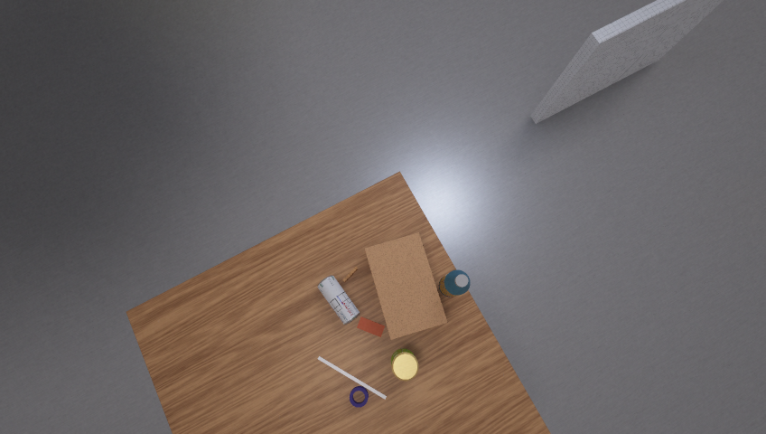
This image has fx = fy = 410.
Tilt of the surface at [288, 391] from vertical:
90°
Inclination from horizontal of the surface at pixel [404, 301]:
0°
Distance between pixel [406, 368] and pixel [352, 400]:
7.6 inches
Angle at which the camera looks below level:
77°
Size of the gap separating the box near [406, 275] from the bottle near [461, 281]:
0.7 inches
